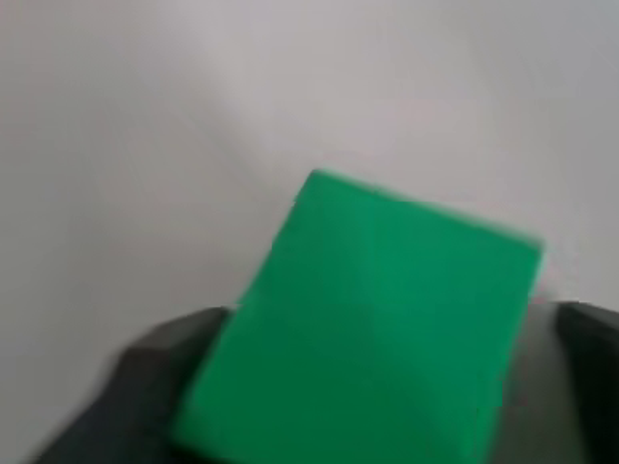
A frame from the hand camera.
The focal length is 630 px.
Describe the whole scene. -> A flat-looking green object with straight edges sits at a tilt in the lower part of the view, with dark, blurry shapes on either side of it. Behind it is a plain, pale grey surface with soft shading. The whole picture is quite blurry.
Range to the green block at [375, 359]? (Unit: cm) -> 7.6 cm
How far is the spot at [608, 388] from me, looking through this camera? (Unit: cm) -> 7.8 cm
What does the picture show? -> It shows a blurry close-up of a green, straight-edged object between dark gripper fingers, over a pale grey surface.
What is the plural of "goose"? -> The plural of "goose" is "geese".
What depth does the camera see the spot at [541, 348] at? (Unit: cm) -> 9.7 cm
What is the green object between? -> It is between two dark, blurry shapes, which look like the gripper's fingers.
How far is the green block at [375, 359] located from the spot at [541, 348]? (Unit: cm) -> 3.6 cm
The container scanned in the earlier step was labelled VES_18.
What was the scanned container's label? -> The scanned container's label was VES_18.
